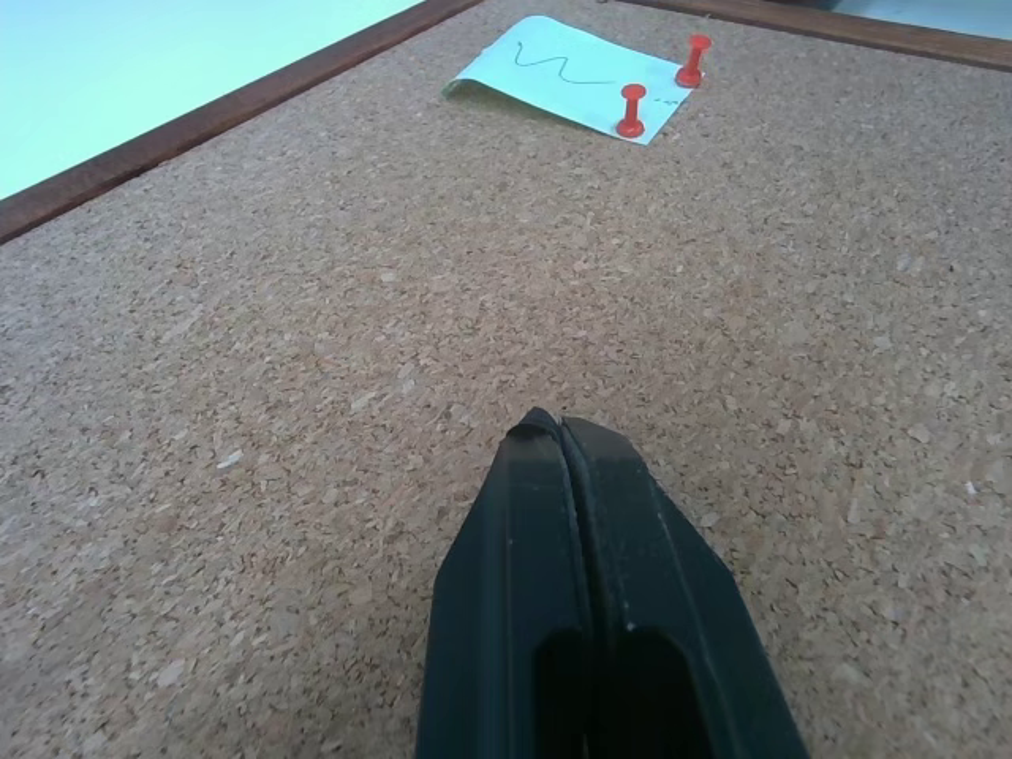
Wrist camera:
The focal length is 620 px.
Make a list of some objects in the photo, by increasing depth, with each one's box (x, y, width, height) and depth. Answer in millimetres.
- cork board: [0, 0, 1012, 757]; 121 mm
- red push pin: [617, 84, 30, 55]; 175 mm
- red push pin: [675, 35, 37, 54]; 194 mm
- light blue paper note: [446, 16, 245, 129]; 197 mm

